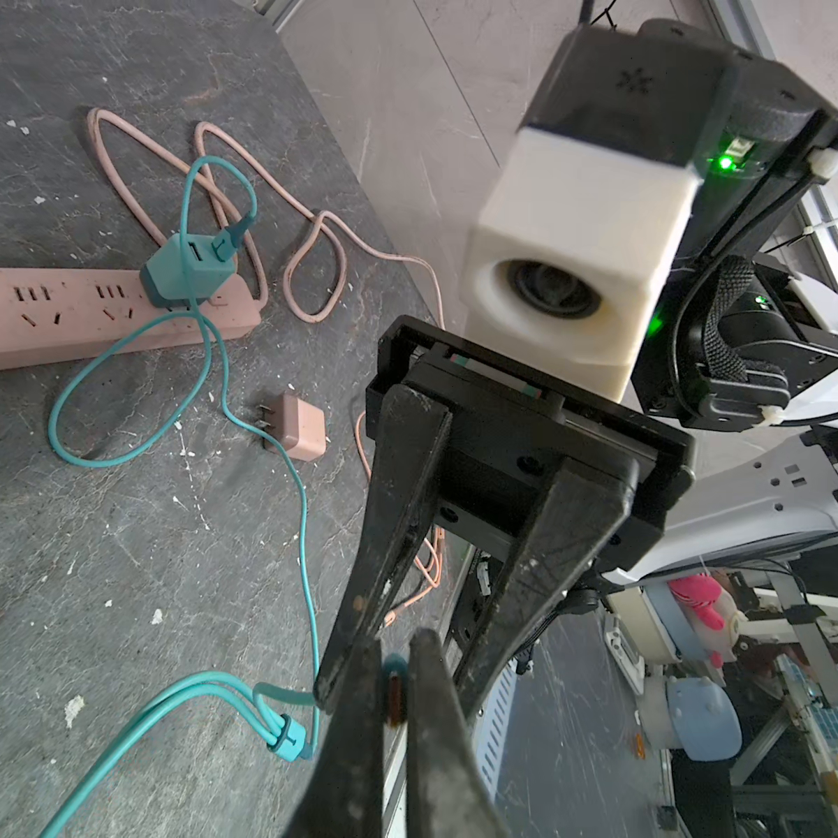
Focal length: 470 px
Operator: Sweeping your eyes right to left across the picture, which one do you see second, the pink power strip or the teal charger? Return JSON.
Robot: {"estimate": "the pink power strip"}
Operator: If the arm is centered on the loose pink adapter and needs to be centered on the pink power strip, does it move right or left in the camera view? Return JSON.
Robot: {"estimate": "left"}
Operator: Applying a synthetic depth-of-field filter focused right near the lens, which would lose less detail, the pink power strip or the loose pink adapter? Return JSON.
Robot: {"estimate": "the pink power strip"}
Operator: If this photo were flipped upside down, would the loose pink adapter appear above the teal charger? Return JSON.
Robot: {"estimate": "yes"}
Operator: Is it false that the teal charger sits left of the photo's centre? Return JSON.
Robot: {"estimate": "no"}
